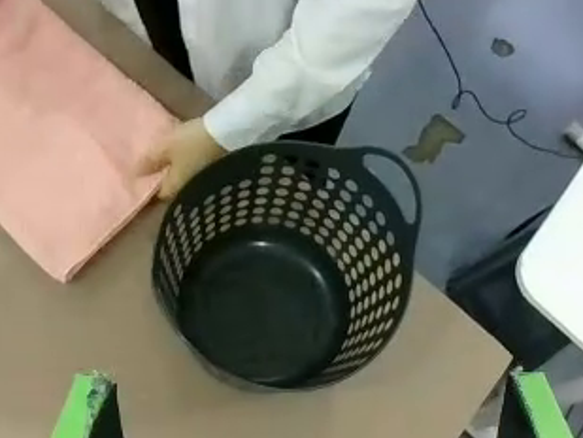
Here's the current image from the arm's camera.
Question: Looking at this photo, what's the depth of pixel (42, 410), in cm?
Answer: The camera is 71.8 centimetres from pixel (42, 410).

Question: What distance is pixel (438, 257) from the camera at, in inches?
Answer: It's roughly 73.4 inches from the lens.

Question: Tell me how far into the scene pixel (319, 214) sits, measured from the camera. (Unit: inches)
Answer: 29.8 inches from the camera.

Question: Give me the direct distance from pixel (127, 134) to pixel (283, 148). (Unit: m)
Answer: About 0.262 metres.

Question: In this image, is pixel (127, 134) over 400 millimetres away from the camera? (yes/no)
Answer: Yes

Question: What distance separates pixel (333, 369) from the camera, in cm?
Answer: That's 70.1 centimetres.

